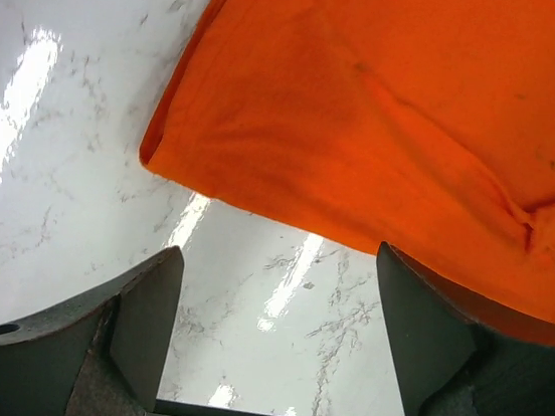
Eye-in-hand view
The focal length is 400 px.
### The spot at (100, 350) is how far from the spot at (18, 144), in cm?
about 20.1 centimeters

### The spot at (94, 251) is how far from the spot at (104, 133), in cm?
about 8.2 centimeters

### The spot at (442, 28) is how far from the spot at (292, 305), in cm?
about 26.6 centimeters

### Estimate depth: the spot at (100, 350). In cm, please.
about 8.2 centimeters

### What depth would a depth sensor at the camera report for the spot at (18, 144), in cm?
about 23.2 centimeters

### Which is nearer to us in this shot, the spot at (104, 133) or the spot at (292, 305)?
the spot at (104, 133)

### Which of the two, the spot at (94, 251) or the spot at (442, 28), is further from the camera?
the spot at (442, 28)

